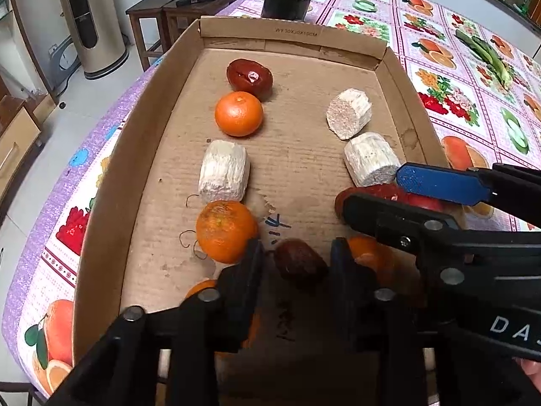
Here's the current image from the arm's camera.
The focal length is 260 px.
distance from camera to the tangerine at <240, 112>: 16.5cm
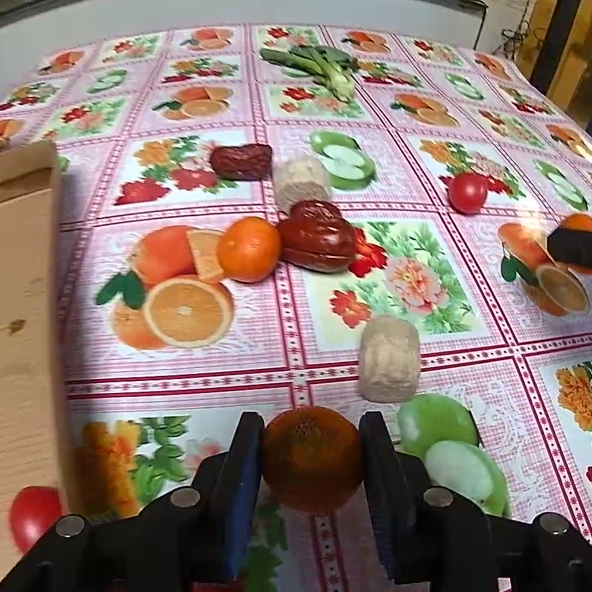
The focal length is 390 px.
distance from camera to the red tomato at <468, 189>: 25.4cm
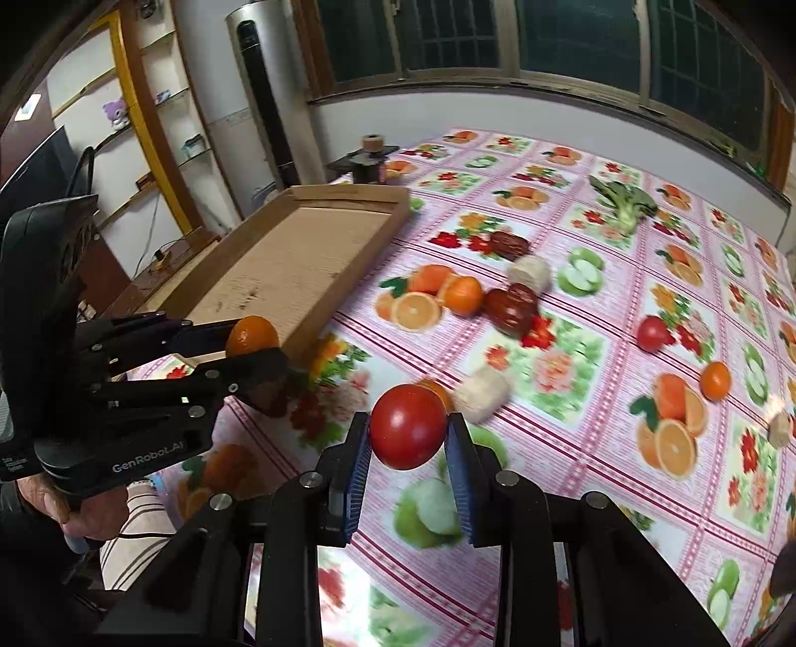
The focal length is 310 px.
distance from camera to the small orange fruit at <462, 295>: 23.8cm
